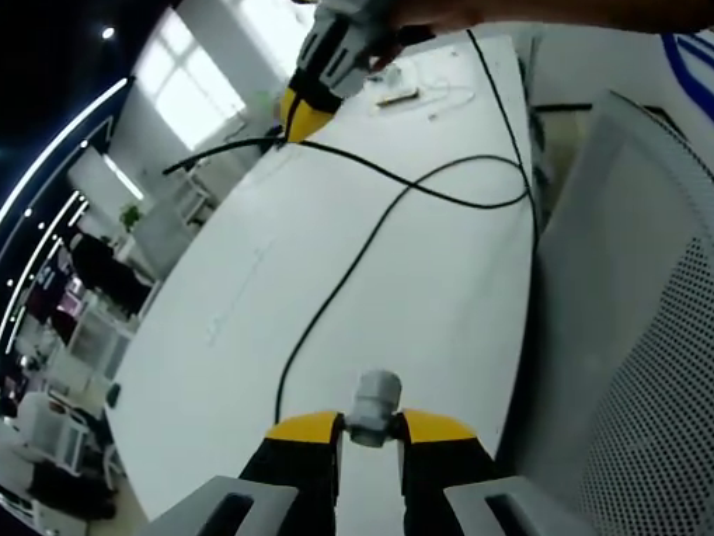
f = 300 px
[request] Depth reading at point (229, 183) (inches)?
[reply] Looks like 124.5 inches.
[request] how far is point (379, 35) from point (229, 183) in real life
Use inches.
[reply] That's roughly 136.4 inches.
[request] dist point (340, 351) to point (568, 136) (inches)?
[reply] My estimate is 77.2 inches.
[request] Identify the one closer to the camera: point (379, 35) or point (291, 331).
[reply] Point (379, 35) is nearer the lens.
